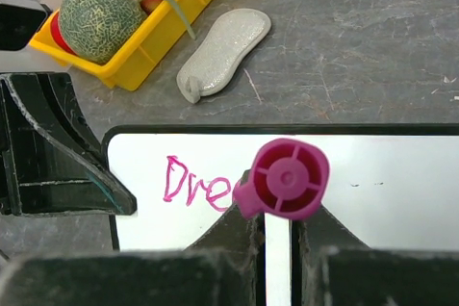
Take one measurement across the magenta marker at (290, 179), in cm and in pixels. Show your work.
Actual span ≈ 1.7 cm
Opposite edges: (249, 178), (327, 180)
Apparent span = sqrt((327 - 249)^2 + (180 - 178)^2) = 78 px
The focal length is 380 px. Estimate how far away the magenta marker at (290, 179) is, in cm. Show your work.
Depth = focal length * actual span / apparent span = 380 * 1.7 / 78 = 8.3 cm
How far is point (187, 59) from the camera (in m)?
0.538
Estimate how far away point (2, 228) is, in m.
0.481
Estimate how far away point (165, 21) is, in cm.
52.9
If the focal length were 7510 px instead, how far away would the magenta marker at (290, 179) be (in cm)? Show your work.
Depth = focal length * actual span / apparent span = 7510 * 1.7 / 78 = 163.7 cm
